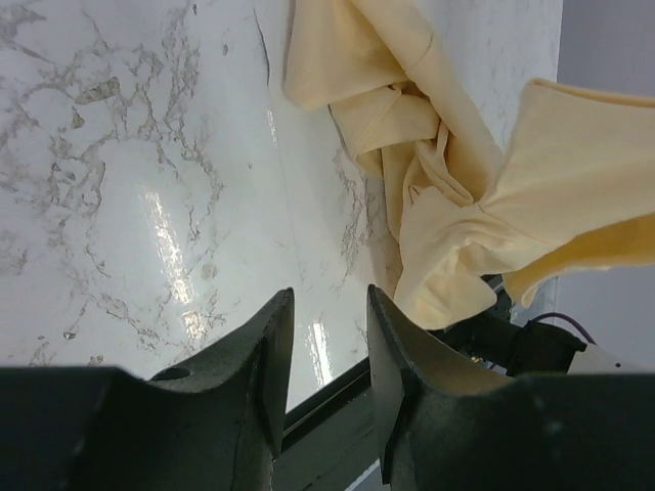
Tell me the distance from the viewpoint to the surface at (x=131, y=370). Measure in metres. 0.276 metres
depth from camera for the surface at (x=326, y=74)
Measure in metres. 0.296 metres
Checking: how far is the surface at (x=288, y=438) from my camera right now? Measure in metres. 0.397 metres
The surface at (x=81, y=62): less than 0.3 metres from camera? yes
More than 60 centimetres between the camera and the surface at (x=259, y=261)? no
